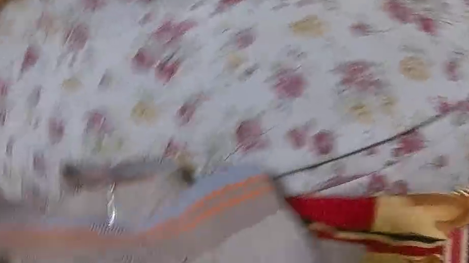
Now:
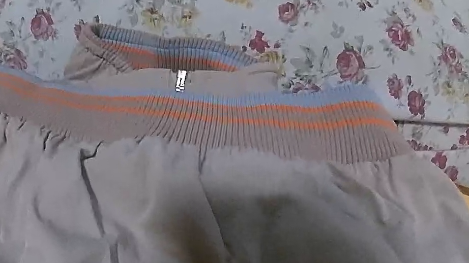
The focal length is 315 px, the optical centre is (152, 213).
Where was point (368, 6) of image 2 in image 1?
[252, 71]
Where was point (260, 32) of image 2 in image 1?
[170, 139]
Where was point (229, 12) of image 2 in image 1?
[144, 133]
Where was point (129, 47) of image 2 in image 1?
[92, 177]
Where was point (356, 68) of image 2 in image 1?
[254, 138]
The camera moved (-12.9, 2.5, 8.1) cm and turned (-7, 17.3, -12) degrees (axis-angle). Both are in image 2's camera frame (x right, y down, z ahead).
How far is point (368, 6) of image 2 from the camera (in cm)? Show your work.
Match in image 1: (252, 71)
Lens distortion: too large to triangulate
Depth: about 15.9 cm
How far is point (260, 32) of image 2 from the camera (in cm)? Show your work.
Match in image 1: (170, 139)
Lens distortion: too large to triangulate
Depth: about 19.0 cm
